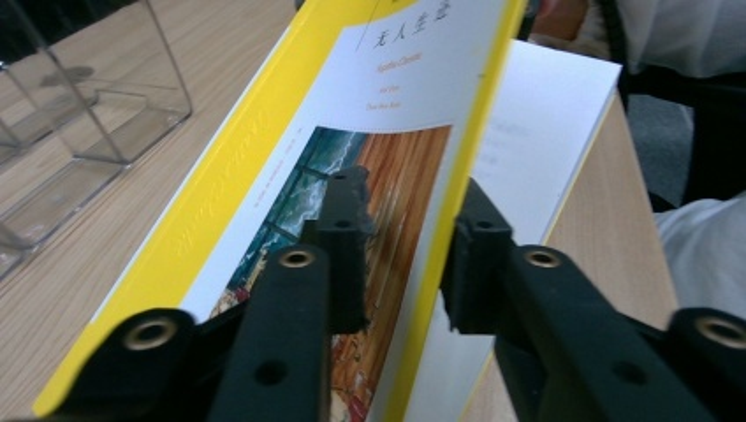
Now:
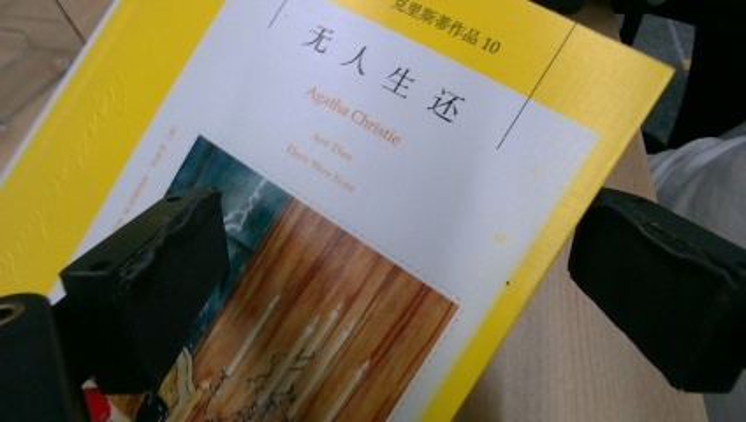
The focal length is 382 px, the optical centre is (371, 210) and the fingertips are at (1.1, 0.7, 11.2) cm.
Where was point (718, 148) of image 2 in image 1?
[719, 206]
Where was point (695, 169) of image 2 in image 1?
[700, 221]
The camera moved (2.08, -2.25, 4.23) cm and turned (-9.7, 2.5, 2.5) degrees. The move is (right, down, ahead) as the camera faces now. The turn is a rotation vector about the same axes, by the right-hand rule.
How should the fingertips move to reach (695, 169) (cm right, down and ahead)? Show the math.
In image 1: (700, 221)
Lens distortion: small
Without the rotation = (700, 221) rotated by (9.7, -2.5, -2.5) degrees = (675, 143)
Shift in y = 143 - 169 = -26 px
Pixels from centre = 143 - 210 = -67 px
Depth = (focal length * move down - pixels from centre * move ahead) / shift = (382 * (-2.25) - (-67) * 4.23) / (-26) = (-859.5 - (-283.41)) / (-26) = -576.09 / (-26) = 22.2 cm
Right of the camera ≈ 19.1 cm
Down from the camera ≈ -2.4 cm
From the fingertips = (right, down, depth) - fingertips = (19.1, -2.4, 22.2) - (1.1, 0.7, 11.2) = (18.0, -3.1, 11.0) cm
Between the fingers? no
